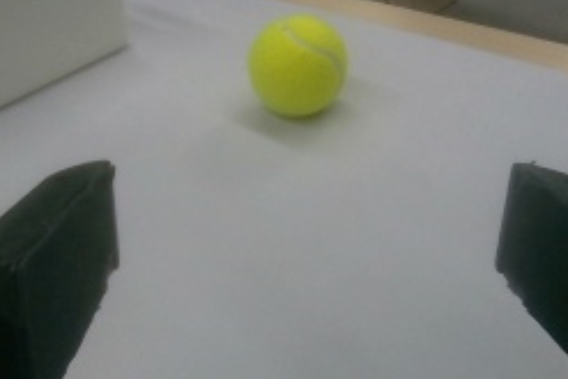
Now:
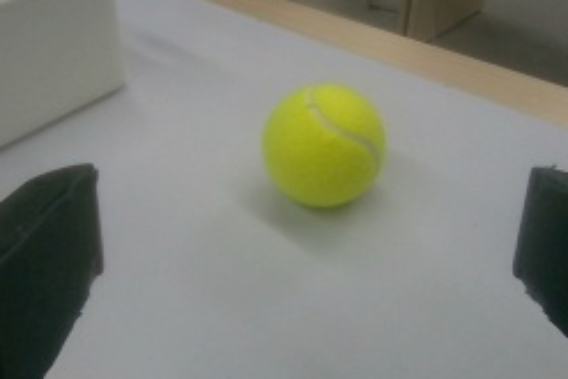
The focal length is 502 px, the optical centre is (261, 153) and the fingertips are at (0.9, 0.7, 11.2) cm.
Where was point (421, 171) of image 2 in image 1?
[382, 90]
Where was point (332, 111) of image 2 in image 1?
[301, 31]
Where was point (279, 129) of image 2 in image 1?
[260, 50]
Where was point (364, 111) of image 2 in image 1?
[328, 31]
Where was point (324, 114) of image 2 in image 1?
[295, 33]
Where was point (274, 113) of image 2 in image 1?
[256, 39]
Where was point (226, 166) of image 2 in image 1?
[219, 96]
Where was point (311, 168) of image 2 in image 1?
[286, 77]
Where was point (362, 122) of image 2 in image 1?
[326, 40]
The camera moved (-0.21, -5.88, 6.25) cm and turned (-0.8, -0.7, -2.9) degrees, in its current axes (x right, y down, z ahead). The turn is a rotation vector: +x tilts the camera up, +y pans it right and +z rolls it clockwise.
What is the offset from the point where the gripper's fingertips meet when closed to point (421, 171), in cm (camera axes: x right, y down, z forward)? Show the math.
Match in image 1: (382, 90)
Lens distortion: small
With the camera's turn undone = (382, 90) rotated by (0.8, 0.7, 2.9) degrees = (392, 89)
Parallax in y = 89 − 171 = -82 px
Pixels from centre = 89 − 153 = -64 px
Depth = (focal length × move down − pixels from centre × move ahead) / parallax = (502 × (-5.88) − (-64) × 6.25) / (-82) = (-2951.76 − (-400)) / (-82) = -2551.76 / (-82) = 31.1 cm
Right of the camera = (x − centre x) × depth / focal length = (421 − 261) × 31.1 / 502 = 9.9 cm
Down from the camera = (y − centre y) × depth / focal length = (171 − 153) × 31.1 / 502 = 1.1 cm
Offset = (right, down, depth) − fingertips = (9.9, 1.1, 31.1) − (0.9, 0.7, 11.2) = (9.0, 0.4, 19.9) cm
If I closed now, would that point be between the fingertips? no
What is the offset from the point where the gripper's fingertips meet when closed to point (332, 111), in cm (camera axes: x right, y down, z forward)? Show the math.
Match in image 1: (301, 31)
Lens distortion: small
With the camera's turn undone = (301, 31) rotated by (0.8, 0.7, 2.9) degrees = (314, 26)
Parallax in y = 26 − 111 = -85 px
Pixels from centre = 26 − 153 = -127 px
Depth = (focal length × move down − pixels from centre × move ahead) / parallax = (502 × (-5.88) − (-127) × 6.25) / (-85) = (-2951.76 − (-793.75)) / (-85) = -2158.01 / (-85) = 25.4 cm
Right of the camera = (x − centre x) × depth / focal length = (332 − 261) × 25.4 / 502 = 3.6 cm
Down from the camera = (y − centre y) × depth / focal length = (111 − 153) × 25.4 / 502 = -2.1 cm
Offset = (right, down, depth) − fingertips = (3.6, -2.1, 25.4) − (0.9, 0.7, 11.2) = (2.7, -2.8, 14.2) cm
If I closed now, would that point be between the fingertips? no
